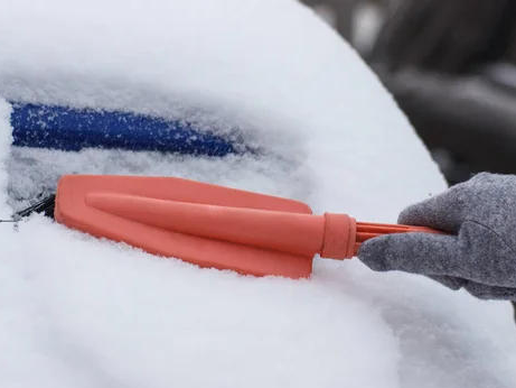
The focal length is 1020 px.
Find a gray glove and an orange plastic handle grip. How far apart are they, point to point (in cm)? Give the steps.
Gray glove: pixel (472, 239), depth ~ 88.2 cm
Orange plastic handle grip: pixel (385, 230), depth ~ 93.0 cm
Gap across the image ~ 7.0 cm
Depth gap = 93.0 - 88.2 = 4.8 cm
Distance = sqrt(gap across the image**2 + depth gap**2) = sqrt(7.0**2 + 4.8**2) = 8.5 cm
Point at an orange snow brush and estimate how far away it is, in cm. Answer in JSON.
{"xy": [209, 222], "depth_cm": 92.7}
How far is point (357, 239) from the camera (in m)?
0.932
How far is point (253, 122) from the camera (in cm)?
100.9
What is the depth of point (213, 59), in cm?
100.7
